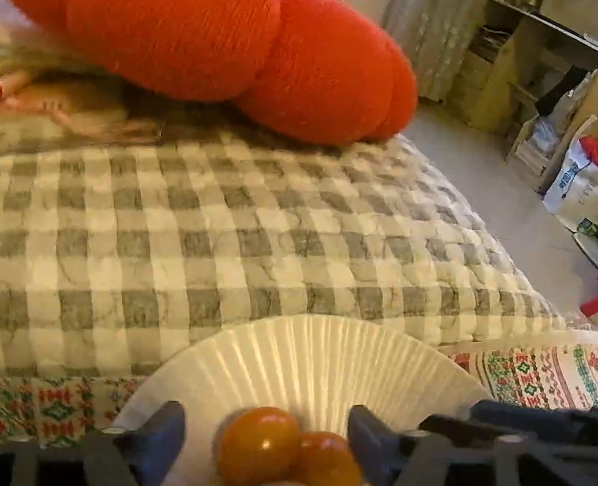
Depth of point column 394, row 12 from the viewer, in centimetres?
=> Approximately 171.3 cm
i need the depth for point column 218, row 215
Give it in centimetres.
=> Approximately 21.3 cm
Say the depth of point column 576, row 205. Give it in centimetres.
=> Approximately 133.4 cm
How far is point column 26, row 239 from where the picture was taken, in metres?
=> Approximately 0.166 m
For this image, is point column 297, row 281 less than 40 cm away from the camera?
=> Yes
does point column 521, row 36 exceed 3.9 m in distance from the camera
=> No
